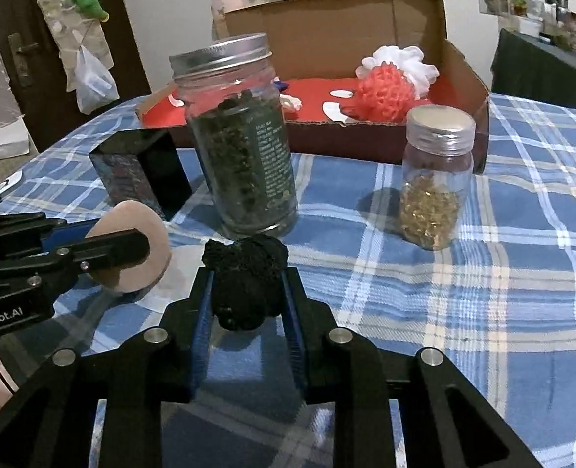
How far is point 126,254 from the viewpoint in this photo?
5.80 inches

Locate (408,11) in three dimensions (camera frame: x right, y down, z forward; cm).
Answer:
(19.1, -31.2, 33.2)

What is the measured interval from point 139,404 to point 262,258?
7.5 cm

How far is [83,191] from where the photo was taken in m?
0.297

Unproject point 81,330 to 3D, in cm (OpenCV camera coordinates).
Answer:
(-13.0, 6.8, 15.9)

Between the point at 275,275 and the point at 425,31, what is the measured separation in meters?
0.439

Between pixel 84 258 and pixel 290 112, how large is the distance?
27.8cm

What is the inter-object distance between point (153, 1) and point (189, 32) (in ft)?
0.984

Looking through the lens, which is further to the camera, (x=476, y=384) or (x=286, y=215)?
(x=286, y=215)

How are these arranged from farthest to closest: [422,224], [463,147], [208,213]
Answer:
[208,213] → [422,224] → [463,147]

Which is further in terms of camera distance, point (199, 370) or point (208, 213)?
point (208, 213)

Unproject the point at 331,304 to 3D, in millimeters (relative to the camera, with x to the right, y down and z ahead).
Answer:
(24, 38, 162)

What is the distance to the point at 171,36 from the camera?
4.208ft

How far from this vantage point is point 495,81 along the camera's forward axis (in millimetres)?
955

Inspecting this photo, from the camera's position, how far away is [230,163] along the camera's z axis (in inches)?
6.55

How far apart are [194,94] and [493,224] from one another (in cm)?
21.1

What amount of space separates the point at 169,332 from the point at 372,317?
4.25 inches

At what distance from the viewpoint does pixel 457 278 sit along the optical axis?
15.6 centimetres

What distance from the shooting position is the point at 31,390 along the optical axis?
46 millimetres

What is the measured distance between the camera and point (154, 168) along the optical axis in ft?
0.691

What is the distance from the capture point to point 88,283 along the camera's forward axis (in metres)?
0.189

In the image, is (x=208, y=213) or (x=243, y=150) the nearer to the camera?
(x=243, y=150)

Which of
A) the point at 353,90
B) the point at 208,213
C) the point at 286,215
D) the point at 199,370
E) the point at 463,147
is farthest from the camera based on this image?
the point at 353,90
